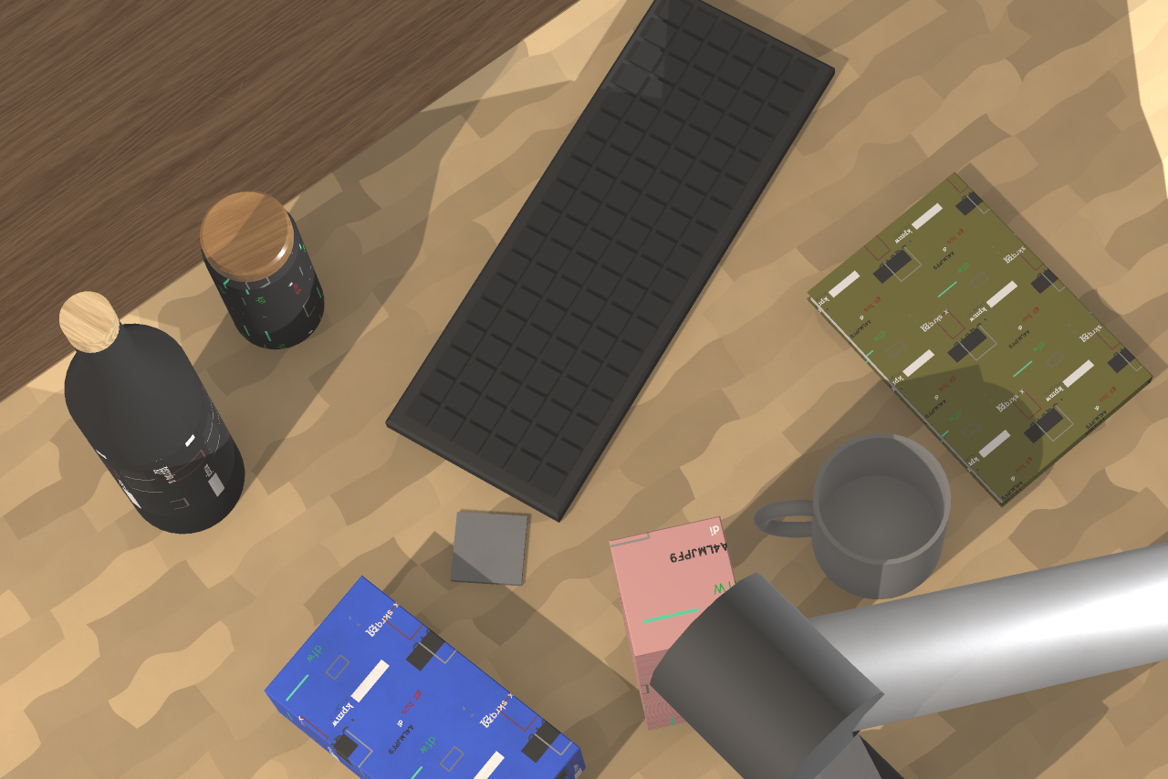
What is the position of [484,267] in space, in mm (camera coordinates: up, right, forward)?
(79, -65, 1951)

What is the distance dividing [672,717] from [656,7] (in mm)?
486

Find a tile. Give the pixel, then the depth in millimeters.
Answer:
(489,548), 1900 millimeters

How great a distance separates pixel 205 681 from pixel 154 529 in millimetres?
107

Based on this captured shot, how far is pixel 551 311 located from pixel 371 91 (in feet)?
2.933

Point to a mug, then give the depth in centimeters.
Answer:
(871, 515), 189.2 centimeters

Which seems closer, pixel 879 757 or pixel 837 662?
pixel 837 662

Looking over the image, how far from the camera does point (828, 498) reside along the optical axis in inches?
74.66

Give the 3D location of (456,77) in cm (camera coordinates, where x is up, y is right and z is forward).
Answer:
(29.0, -11.8, 278.1)

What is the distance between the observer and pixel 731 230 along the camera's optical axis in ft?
6.394

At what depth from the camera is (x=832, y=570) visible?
6.102 ft

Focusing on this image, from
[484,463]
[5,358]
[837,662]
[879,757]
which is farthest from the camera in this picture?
[5,358]

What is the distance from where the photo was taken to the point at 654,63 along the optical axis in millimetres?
1987

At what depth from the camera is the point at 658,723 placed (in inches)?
72.71

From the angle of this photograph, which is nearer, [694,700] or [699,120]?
[694,700]

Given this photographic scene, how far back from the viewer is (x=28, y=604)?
1.910 meters

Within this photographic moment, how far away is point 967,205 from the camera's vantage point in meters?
1.945

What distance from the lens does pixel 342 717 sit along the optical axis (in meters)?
1.810

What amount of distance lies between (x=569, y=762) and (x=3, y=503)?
1.371ft
